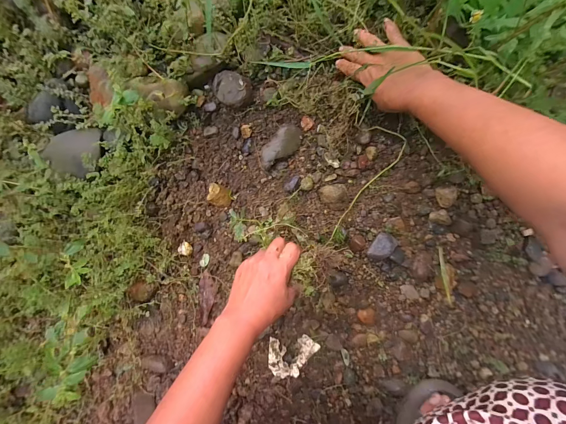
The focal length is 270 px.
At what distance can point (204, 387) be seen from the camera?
27.6 cm

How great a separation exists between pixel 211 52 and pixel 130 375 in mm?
621

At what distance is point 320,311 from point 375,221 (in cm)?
18.8

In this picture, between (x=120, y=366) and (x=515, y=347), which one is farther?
(x=120, y=366)

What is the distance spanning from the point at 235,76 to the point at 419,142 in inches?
13.36

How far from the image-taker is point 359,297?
48.5 cm

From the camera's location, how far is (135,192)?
1.654ft

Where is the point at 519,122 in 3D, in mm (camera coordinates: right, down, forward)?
(219, -83, 254)

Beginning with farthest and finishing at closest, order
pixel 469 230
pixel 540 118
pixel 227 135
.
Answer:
pixel 227 135, pixel 469 230, pixel 540 118

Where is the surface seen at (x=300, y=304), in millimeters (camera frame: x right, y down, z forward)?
(31, 167, 494)

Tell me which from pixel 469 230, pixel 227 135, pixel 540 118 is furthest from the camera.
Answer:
pixel 227 135

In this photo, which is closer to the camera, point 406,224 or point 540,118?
point 540,118

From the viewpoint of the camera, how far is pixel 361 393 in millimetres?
490

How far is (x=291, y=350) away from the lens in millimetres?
493

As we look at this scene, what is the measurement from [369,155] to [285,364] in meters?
0.396

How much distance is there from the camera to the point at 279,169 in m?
0.496

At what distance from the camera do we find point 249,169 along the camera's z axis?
1.676 feet

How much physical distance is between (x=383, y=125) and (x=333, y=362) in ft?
1.409

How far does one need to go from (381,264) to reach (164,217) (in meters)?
0.410

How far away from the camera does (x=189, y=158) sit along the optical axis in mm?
526

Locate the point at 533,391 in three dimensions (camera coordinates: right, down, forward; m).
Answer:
(0.179, 0.128, 0.196)

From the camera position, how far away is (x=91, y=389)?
537 mm
